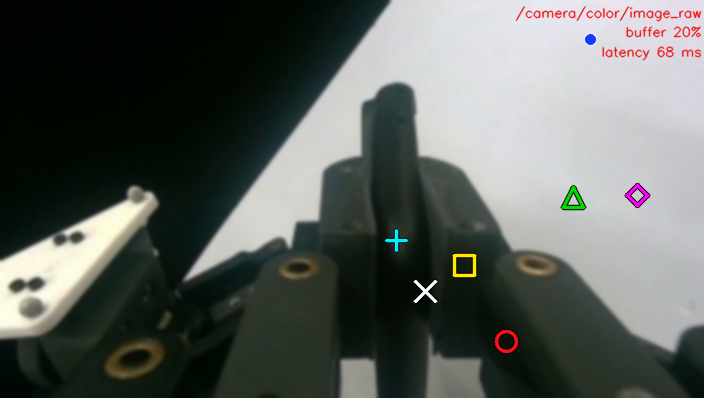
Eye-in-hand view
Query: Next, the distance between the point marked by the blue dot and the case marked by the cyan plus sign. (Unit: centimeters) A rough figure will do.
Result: 28cm
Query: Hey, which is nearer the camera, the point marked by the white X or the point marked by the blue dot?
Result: the point marked by the white X
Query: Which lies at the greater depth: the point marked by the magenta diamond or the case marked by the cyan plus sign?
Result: the point marked by the magenta diamond
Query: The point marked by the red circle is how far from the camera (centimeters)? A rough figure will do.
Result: 7cm
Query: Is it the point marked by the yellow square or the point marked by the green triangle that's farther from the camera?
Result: the point marked by the green triangle
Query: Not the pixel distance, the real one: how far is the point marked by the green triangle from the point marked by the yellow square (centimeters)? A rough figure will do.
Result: 20cm
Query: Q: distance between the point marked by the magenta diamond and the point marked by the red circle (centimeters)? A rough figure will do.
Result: 21cm
